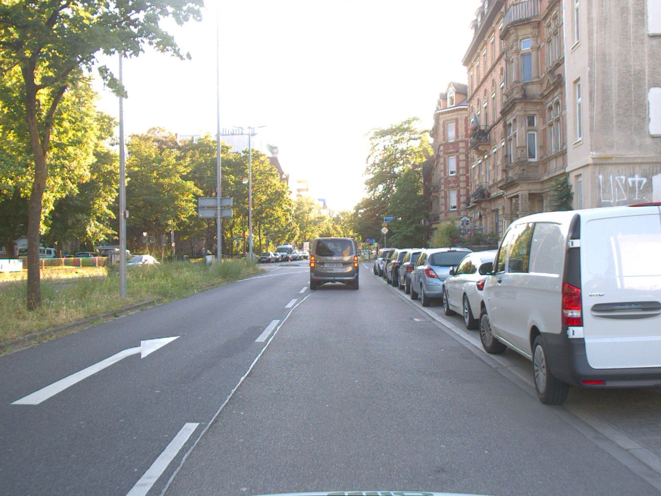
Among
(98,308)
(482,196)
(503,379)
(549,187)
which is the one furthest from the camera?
(482,196)

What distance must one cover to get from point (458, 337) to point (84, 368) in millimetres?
6221

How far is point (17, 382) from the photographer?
7.65 meters

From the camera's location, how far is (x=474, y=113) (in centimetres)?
5149

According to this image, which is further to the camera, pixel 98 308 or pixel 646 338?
pixel 98 308

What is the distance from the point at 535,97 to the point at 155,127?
184 ft

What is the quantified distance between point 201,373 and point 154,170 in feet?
187

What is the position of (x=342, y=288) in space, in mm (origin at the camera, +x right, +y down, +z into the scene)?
(461, 1491, 25873)

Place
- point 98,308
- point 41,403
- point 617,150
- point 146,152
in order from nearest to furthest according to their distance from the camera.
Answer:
point 41,403
point 98,308
point 617,150
point 146,152

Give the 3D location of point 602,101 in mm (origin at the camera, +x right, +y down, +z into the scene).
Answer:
(10412, -5356, 25299)

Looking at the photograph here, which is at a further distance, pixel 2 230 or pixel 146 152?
pixel 146 152

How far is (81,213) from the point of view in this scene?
172 ft

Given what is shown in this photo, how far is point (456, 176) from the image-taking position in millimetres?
71614

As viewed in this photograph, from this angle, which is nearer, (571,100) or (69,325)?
(69,325)

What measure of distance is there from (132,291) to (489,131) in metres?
32.7

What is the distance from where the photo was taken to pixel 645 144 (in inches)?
993

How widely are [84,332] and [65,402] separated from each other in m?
5.53

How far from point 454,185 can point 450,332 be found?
2404 inches

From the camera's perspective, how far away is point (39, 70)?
13.6 meters

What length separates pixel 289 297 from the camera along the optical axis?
69.0ft

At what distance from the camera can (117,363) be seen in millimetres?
8781

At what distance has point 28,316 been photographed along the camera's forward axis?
12628 mm

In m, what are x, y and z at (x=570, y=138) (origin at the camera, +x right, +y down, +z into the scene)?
(10.08, -4.36, 27.73)
